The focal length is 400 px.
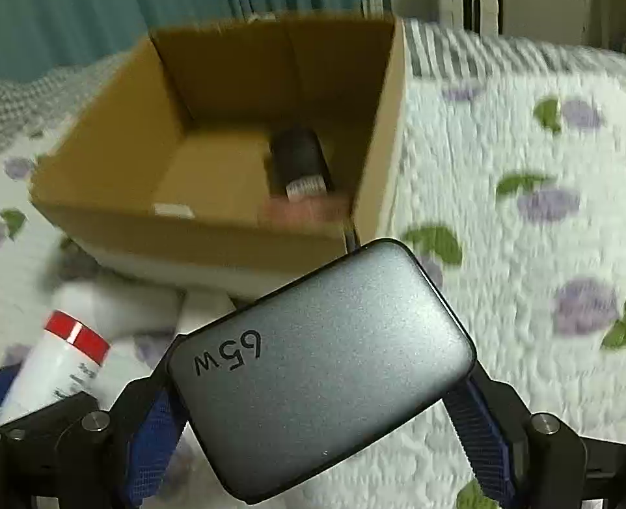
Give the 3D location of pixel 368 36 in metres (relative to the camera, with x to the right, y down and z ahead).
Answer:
(0.040, -0.158, 0.258)

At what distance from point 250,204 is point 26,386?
0.214 m

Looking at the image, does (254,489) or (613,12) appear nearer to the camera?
(254,489)

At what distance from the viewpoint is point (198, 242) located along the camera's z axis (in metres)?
0.199

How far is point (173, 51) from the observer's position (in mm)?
303

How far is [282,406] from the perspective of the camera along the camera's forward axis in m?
0.079

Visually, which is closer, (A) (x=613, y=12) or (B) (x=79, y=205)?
(B) (x=79, y=205)

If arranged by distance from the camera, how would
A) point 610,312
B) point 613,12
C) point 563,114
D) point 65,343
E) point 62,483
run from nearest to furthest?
point 62,483 → point 65,343 → point 610,312 → point 563,114 → point 613,12

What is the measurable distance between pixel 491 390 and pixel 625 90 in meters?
0.390

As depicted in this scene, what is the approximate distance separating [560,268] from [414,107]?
0.658 feet

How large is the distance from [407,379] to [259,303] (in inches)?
1.41

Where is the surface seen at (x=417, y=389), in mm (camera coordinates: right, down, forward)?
(22, 28, 79)

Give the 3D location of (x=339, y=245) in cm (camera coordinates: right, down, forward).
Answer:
(1.1, -0.4, 17.2)

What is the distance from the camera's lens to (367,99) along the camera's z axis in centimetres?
31.2

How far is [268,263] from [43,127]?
1.472ft

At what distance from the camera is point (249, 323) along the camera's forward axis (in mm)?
86

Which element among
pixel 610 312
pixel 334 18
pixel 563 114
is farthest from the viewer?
pixel 563 114

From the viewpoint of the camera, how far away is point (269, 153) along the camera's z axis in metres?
0.336

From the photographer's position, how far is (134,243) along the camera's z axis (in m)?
0.220

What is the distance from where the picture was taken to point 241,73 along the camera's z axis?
0.317m

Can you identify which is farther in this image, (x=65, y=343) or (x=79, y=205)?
(x=79, y=205)

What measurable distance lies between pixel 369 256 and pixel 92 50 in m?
1.528

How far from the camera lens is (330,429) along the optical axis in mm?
77
